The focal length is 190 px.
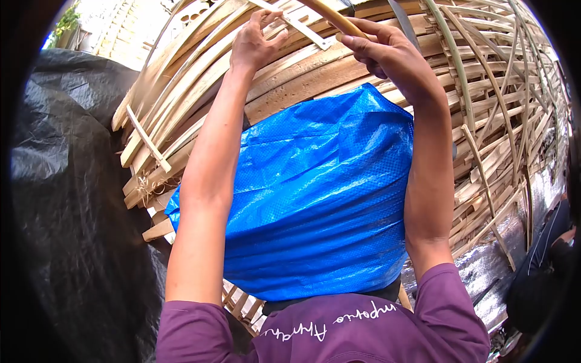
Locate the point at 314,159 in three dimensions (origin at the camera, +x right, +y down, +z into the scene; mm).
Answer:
(29, -31, 310)

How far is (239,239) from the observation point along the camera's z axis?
1.026ft

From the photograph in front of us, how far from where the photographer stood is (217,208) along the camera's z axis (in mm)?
216

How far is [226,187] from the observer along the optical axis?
23.6 cm

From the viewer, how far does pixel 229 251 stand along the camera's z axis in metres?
0.33

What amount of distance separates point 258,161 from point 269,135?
0.05 meters

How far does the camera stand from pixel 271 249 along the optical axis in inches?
12.75

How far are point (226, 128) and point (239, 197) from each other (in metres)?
0.15

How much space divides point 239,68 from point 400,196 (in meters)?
0.33

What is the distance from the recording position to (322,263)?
327 millimetres

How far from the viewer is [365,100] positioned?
28.1cm

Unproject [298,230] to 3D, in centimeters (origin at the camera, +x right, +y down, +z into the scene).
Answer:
(0.3, 8.4, 29.4)

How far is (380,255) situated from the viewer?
0.31 metres

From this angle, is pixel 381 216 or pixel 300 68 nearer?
pixel 381 216

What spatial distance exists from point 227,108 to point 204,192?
4.88 inches

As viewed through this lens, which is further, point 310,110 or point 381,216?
point 310,110

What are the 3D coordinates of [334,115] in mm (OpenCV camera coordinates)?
(67, -113, 314)

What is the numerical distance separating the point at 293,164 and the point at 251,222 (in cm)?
12.4

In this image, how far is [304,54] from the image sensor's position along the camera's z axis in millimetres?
281

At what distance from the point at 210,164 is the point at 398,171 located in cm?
25.8
